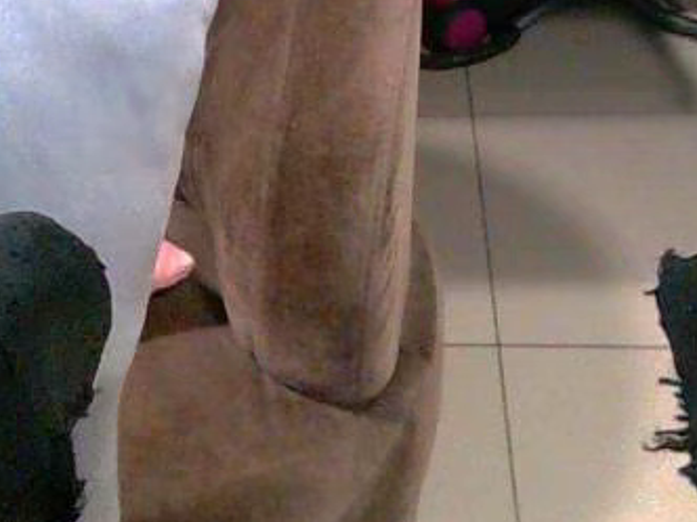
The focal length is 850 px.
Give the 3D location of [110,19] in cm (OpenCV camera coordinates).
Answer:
(-7.3, -7.3, 25.5)

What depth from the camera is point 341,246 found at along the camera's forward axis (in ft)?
1.67

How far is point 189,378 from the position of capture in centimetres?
61.7

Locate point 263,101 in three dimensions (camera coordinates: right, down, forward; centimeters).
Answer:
(-5.3, -9.8, 52.3)

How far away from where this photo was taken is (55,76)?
9.53 inches

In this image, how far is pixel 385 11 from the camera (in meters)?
0.52

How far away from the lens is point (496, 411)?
1.06m

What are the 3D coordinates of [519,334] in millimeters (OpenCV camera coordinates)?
(224, 95, 1156)

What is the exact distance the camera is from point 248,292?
561 millimetres

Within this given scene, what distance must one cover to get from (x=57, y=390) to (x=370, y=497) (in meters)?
0.53

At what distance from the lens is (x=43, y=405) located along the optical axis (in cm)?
7.8

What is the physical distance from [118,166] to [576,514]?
0.82 meters

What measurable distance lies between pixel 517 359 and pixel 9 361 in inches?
42.53

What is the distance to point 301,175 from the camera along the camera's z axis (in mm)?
506

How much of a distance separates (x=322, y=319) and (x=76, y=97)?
30.7 cm

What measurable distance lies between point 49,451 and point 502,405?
3.356 feet

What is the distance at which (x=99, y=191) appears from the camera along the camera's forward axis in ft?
0.82
